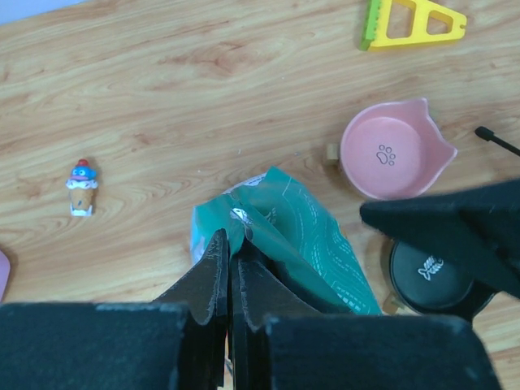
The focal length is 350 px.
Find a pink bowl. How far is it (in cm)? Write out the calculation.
Position in the image: (396, 150)
Opposite edges: (348, 178), (436, 125)
Apparent size = √((436 − 348)² + (178 − 125)²) = 103 px
Actual size ≈ 12.4 cm
Distance = focal length × actual size ÷ apparent size = 350 × 12.4 ÷ 103 = 42.1 cm
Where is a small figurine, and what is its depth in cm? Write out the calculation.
Position in the image: (82, 184)
Opposite edges: (82, 159), (82, 215)
Apparent size = 215 − 159 = 56 px
Actual size ≈ 7.9 cm
Distance = focal length × actual size ÷ apparent size = 350 × 7.9 ÷ 56 = 49.4 cm
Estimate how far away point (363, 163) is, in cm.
46.5
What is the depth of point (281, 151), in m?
0.501
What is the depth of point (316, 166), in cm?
49.5
